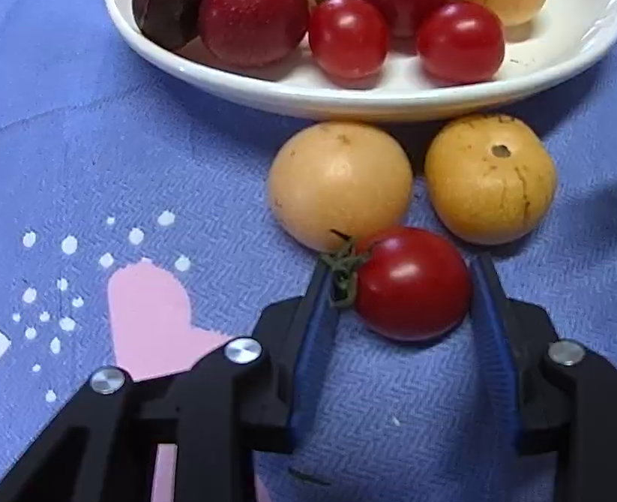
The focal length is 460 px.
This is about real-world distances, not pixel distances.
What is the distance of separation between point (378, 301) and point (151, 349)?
0.225 ft

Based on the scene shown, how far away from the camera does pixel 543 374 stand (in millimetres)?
75

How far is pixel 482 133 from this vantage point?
0.122m

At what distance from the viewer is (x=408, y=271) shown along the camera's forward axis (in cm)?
10.7

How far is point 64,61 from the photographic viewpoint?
191mm

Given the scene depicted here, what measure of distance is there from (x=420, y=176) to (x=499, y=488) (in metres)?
0.101

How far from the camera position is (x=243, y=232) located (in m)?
0.146

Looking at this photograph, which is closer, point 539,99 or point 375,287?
point 375,287

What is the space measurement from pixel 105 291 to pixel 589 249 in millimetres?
156

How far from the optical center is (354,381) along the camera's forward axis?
0.397 feet

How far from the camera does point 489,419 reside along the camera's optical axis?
111 mm

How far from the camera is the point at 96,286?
0.139m

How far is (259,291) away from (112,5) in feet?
0.405

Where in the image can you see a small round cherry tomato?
(412, 283)

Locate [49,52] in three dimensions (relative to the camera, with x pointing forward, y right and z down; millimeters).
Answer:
(197, -141, -91)

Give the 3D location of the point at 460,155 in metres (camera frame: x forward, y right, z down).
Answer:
(0.120, 0.042, -0.026)

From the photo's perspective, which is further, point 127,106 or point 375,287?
point 127,106

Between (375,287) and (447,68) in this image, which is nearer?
(375,287)
